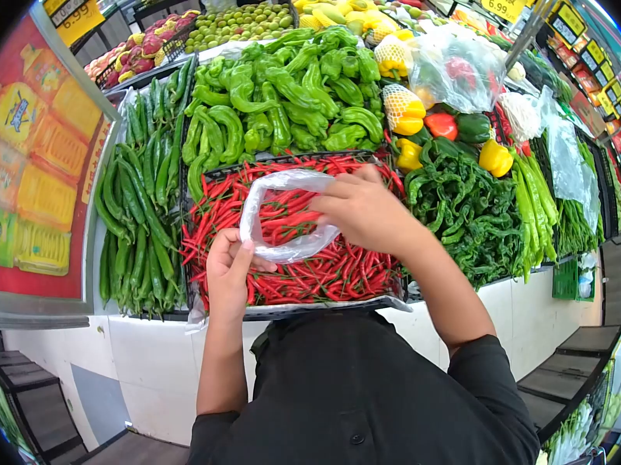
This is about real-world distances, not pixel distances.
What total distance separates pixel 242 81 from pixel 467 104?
0.561 metres

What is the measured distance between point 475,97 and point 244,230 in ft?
2.269

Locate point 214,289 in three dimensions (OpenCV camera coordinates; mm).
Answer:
(-126, 73, 289)

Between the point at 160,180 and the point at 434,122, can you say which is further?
the point at 434,122

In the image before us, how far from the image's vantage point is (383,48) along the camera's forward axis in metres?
0.473

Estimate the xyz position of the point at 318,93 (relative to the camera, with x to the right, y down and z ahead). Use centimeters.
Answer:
(1.7, -31.1, 47.0)

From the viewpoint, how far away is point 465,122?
0.513m

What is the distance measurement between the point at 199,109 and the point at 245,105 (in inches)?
4.92

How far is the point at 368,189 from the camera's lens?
0.279m

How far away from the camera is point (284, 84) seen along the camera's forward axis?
448 millimetres

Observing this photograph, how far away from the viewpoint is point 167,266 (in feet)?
1.508

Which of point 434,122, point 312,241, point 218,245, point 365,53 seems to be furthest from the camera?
point 434,122

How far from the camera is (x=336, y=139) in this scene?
48.0 cm

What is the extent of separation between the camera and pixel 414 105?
1.495 feet

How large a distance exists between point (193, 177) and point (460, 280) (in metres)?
0.537

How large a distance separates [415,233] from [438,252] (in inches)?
1.78

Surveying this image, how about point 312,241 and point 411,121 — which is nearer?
point 312,241

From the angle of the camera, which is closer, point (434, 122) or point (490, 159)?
point (490, 159)

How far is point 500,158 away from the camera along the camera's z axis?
0.466 metres

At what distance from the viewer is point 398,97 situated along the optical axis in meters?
0.458

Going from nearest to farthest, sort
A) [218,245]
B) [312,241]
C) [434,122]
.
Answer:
1. [218,245]
2. [312,241]
3. [434,122]

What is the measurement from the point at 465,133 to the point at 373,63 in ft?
1.045

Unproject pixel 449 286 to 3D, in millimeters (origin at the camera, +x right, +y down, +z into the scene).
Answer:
(184, 71, 272)
